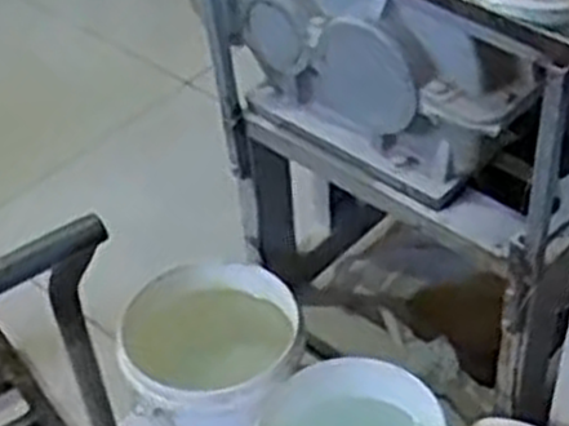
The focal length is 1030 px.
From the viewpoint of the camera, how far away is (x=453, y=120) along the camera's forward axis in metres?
1.214

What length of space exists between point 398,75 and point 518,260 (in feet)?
0.859

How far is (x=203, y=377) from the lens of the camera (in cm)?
164.8

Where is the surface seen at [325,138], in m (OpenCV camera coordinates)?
(0.057, -0.099, 1.395)

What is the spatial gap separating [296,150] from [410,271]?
0.609 meters

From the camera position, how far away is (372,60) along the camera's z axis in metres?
1.239

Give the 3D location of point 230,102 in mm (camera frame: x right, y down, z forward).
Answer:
(-73, -154, 1482)

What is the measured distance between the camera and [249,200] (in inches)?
62.71

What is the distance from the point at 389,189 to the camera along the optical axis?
1347 millimetres

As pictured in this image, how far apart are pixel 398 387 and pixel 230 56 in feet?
1.688

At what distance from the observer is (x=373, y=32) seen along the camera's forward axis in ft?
3.969

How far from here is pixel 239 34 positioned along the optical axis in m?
1.374

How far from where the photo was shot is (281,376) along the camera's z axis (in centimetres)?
149.3

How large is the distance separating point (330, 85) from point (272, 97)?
0.379 feet

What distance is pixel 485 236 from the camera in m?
1.292

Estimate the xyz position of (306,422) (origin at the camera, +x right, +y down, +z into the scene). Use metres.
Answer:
(0.034, 0.316, 1.558)
